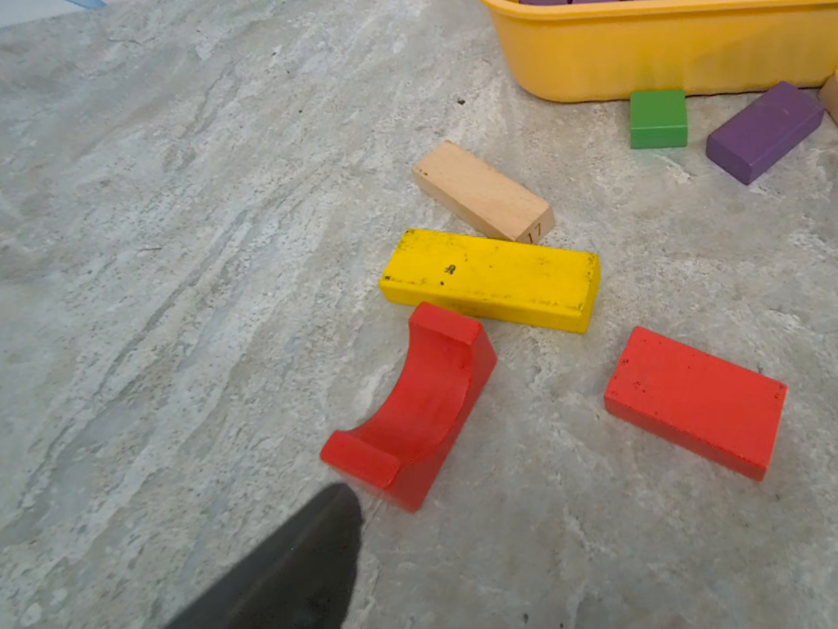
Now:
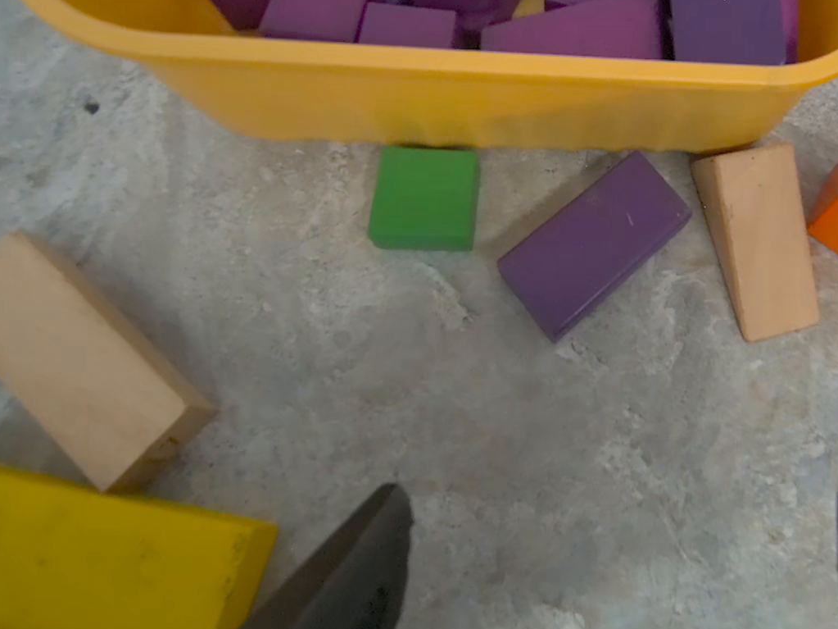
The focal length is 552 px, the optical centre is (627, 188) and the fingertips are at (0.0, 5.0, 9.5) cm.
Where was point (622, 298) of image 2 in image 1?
[786, 163]
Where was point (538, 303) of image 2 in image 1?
[733, 160]
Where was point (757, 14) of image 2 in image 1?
out of view
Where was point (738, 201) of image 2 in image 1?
out of view
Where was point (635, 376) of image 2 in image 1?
[805, 199]
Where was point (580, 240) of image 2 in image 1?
[757, 122]
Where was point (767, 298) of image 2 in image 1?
out of view
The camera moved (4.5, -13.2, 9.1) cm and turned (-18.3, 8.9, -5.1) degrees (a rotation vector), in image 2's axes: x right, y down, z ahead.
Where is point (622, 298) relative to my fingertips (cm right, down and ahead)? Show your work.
Match in image 1: (786, 163)
Lens distortion: small
Without the rotation = (786, 163) rotated by (18.3, -8.9, 5.1) degrees = (713, -7)
Disparity in y = -7 - 298 = -305 px
Pixels from centre = -7 - 188 = -195 px
Depth = (focal length * move down - pixels from centre * move ahead) / disparity = (552 * (-13.2) - (-195) * 9.1) / (-305) = (-7286.4 - (-1774.5)) / (-305) = -5511.9 / (-305) = 18.1 cm
Right of the camera ≈ -0.2 cm
Down from the camera ≈ 3.4 cm
From the fingertips = (right, down, depth) - fingertips = (-0.2, 3.4, 18.1) - (0.0, 5.0, 9.5) = (-0.2, -1.6, 8.6) cm
Between the fingers? no
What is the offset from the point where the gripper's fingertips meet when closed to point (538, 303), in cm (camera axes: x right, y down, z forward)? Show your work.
Match in image 1: (733, 160)
Lens distortion: small
Without the rotation = (733, 160) rotated by (18.3, -8.9, 5.1) degrees = (660, -17)
Disparity in y = -17 - 303 = -320 px
Pixels from centre = -17 - 188 = -205 px
Depth = (focal length * move down - pixels from centre * move ahead) / disparity = (552 * (-13.2) - (-205) * 9.1) / (-320) = (-7286.4 - (-1865.5)) / (-320) = -5420.9 / (-320) = 16.9 cm
Right of the camera ≈ -2.7 cm
Down from the camera ≈ 3.3 cm
From the fingertips = (right, down, depth) - fingertips = (-2.7, 3.3, 16.9) - (0.0, 5.0, 9.5) = (-2.7, -1.7, 7.4) cm
Between the fingers? no
